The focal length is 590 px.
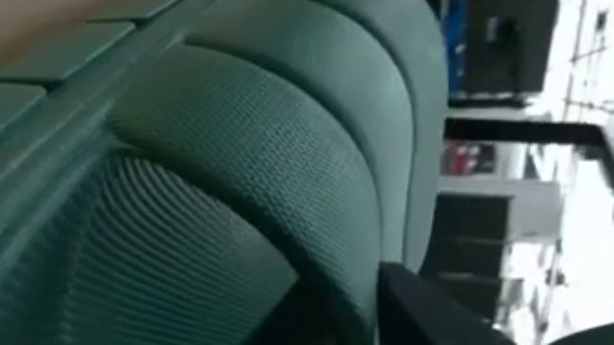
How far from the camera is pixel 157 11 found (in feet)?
0.41

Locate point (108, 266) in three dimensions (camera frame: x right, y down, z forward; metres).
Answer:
(-0.039, 0.018, 0.116)

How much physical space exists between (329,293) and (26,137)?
0.165 feet

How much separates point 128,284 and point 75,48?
0.05m

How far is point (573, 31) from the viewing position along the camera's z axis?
422.2 cm

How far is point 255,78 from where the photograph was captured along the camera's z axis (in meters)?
0.10

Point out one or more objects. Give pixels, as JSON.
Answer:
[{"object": "teal slide", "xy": [173, 173]}]

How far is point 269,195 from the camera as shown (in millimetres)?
90

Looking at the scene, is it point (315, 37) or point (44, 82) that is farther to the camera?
point (315, 37)

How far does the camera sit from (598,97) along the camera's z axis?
4.34 meters

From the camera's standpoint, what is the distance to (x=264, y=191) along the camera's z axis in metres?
0.09

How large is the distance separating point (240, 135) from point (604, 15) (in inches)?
184.61

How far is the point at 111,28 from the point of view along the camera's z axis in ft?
0.38

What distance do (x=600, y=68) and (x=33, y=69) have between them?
4764 mm

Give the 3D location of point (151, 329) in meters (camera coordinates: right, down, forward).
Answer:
(-0.033, 0.033, 0.125)

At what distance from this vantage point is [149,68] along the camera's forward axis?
106mm

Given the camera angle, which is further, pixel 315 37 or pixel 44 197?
pixel 315 37
